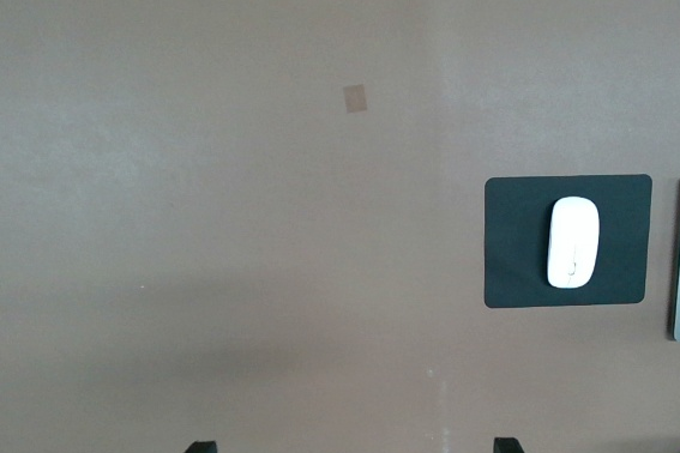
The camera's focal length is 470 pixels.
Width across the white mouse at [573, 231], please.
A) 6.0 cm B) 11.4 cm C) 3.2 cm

A) 6.0 cm

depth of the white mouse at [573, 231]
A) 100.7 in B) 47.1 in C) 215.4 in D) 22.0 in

D) 22.0 in

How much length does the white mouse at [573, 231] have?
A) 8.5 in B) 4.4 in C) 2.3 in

B) 4.4 in

